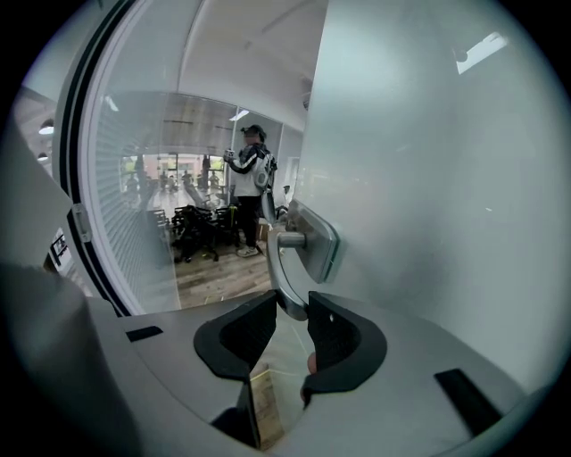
Tell me the distance from the viewpoint to the spot at pixel (x=306, y=316). [centimetres] about 9.4 centimetres
Tell me how far into the scene the spot at pixel (x=197, y=261) sits, measured from the camera. [centimetres] about 144.8 centimetres
Tell me how far into the scene the spot at pixel (x=197, y=297) sits, measured from the camera. [centimetres] about 101.6 centimetres
Which is at a greater distance from the camera, the spot at pixel (x=248, y=322) or the spot at pixel (x=303, y=315)? the spot at pixel (x=303, y=315)
depth check: the spot at pixel (x=303, y=309) vs the spot at pixel (x=164, y=269), which is farther the spot at pixel (x=164, y=269)
The spot at pixel (x=197, y=261) from the spot at pixel (x=306, y=316), distance? [centimetres] about 179.9 centimetres
